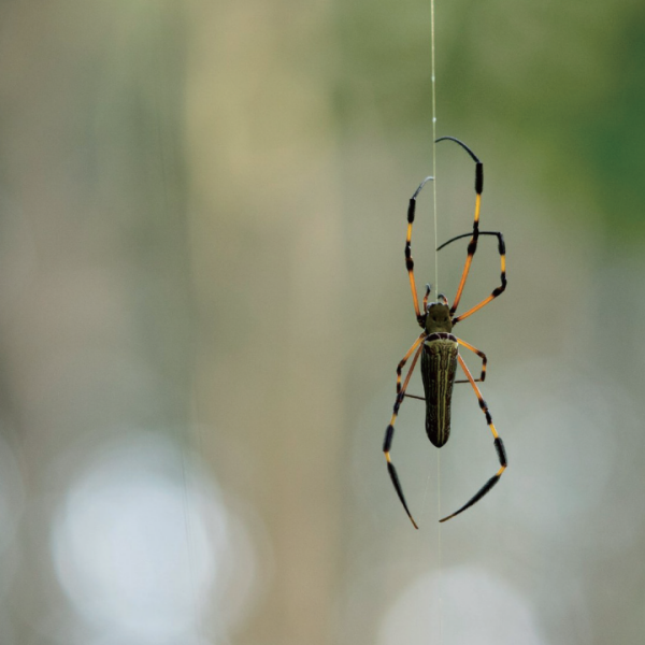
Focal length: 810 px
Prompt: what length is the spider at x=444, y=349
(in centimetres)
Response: About 10.2 cm.

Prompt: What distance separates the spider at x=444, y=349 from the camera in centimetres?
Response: About 21.1 cm.

